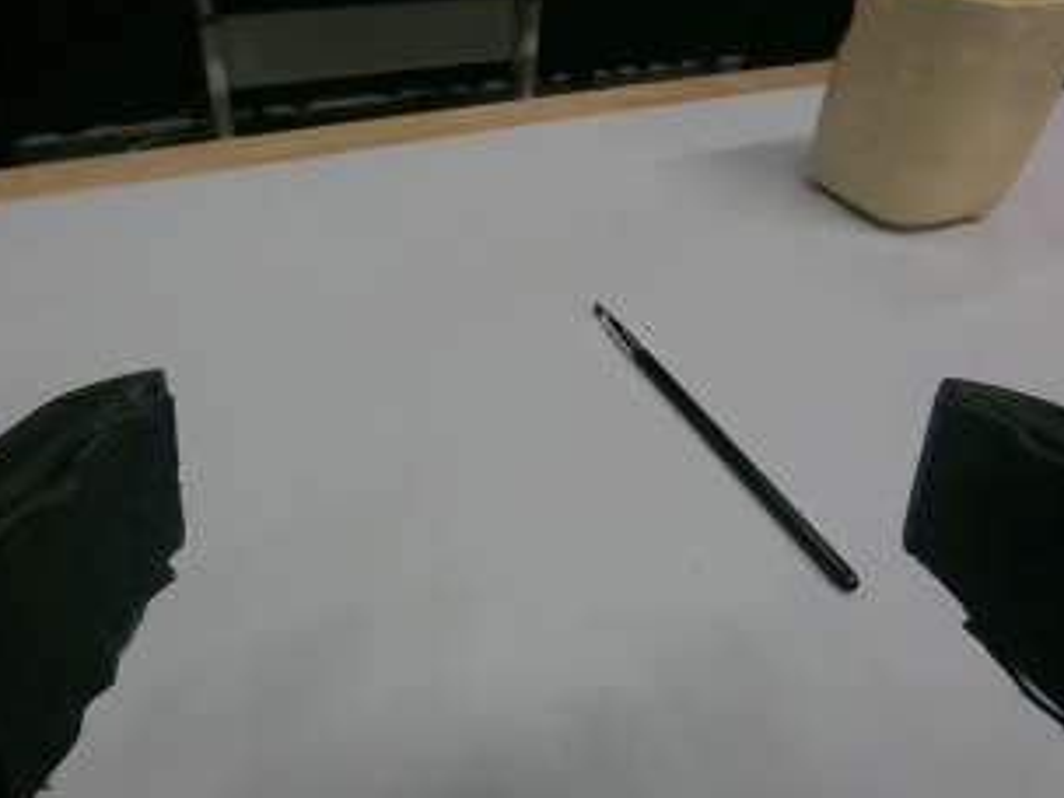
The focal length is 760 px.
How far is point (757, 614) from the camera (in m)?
0.204
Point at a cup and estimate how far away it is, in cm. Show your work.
Pixel: (971, 33)
Endpoints: (838, 54), (1043, 123)
Apparent size = √((1043 - 838)² + (123 - 54)²) = 216 px
Actual size ≈ 10.0 cm
Depth = focal length × actual size / apparent size = 760 × 10.0 / 216 = 35.2 cm
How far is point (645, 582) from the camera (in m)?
0.211
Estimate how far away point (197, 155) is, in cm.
47.8
